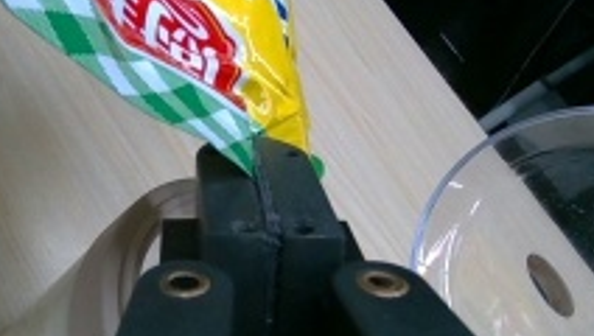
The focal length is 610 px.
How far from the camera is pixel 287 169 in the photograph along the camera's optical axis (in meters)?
0.10

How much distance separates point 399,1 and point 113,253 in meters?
1.96

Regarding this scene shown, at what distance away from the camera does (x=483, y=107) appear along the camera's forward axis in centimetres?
197.9

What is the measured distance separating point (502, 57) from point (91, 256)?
1.98m

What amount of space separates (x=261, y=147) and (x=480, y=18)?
1994 mm

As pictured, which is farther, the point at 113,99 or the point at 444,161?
the point at 444,161

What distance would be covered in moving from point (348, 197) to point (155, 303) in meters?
0.31

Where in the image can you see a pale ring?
(119, 275)

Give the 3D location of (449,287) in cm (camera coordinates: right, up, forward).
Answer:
(4.0, -3.2, 17.5)

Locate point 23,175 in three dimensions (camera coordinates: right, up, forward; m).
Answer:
(-0.110, -0.003, 0.232)

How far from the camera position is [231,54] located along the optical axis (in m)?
0.10

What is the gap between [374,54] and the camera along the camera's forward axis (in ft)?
1.67

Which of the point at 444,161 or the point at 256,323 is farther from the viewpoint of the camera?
the point at 444,161

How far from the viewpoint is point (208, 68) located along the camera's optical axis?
0.10 m

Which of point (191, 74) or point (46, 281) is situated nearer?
point (191, 74)

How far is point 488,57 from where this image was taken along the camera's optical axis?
1.99 metres

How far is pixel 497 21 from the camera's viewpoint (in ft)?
6.45

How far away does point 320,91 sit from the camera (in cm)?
42.2
